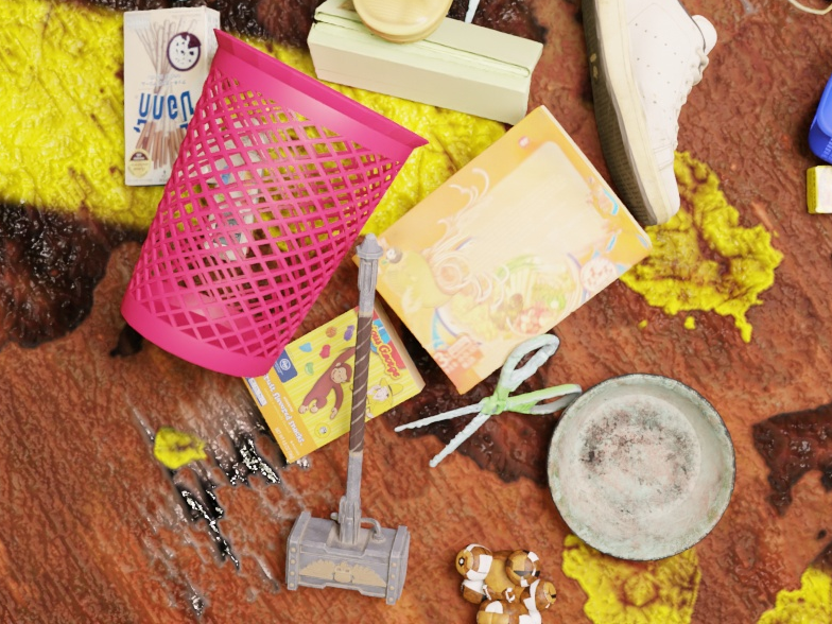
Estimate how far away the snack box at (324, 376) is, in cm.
83.5
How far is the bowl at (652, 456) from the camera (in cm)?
82.9
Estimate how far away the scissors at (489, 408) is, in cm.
79.7
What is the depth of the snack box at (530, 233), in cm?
79.7
